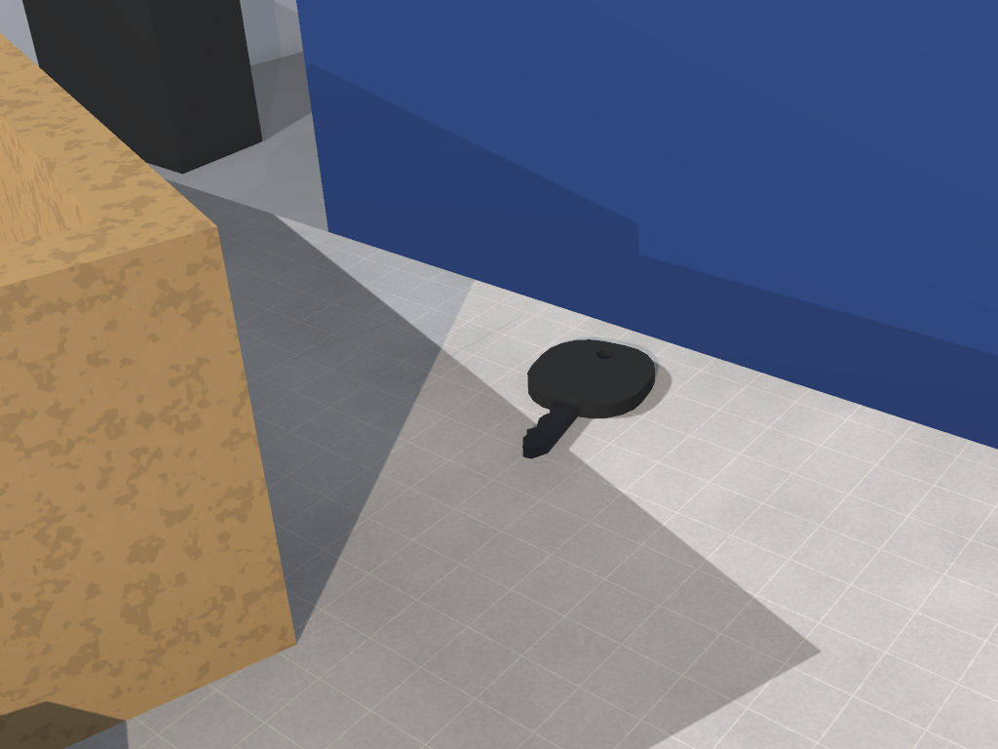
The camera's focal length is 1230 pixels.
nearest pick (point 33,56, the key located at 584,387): key located at 584,387
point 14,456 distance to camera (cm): 16
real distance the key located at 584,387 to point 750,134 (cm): 42
